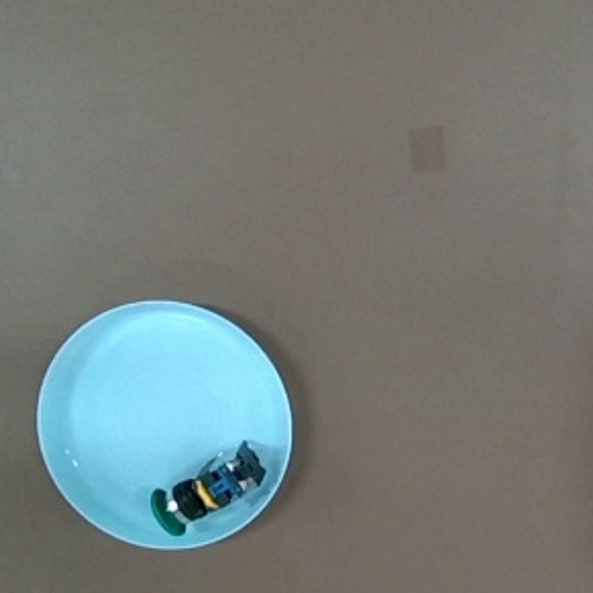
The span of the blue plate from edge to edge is 18.2 centimeters.
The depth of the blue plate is 57.5 centimeters.
